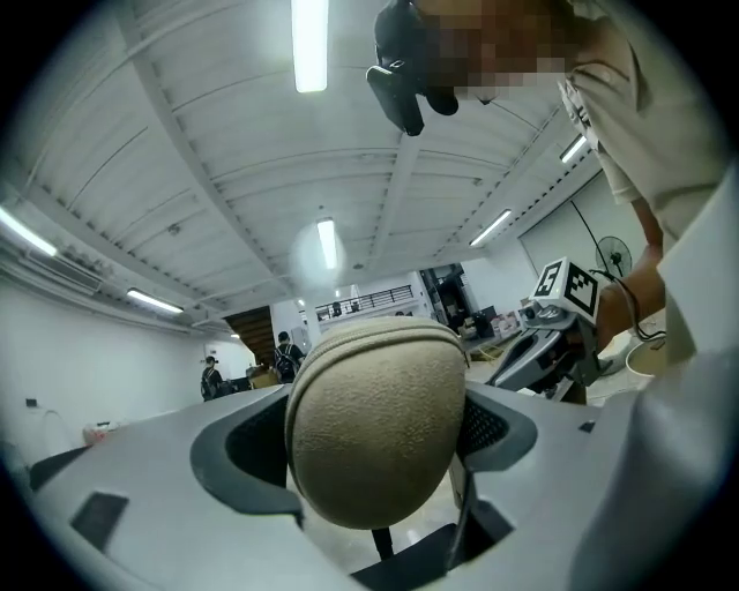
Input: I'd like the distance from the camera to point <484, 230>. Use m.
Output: 3.10 meters
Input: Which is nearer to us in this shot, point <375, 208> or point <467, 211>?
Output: point <375, 208>
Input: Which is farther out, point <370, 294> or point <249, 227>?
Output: point <370, 294>
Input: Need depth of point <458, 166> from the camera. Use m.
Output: 1.76 meters
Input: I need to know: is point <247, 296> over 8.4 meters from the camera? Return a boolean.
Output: false
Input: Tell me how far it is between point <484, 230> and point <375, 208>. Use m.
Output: 2.41 meters
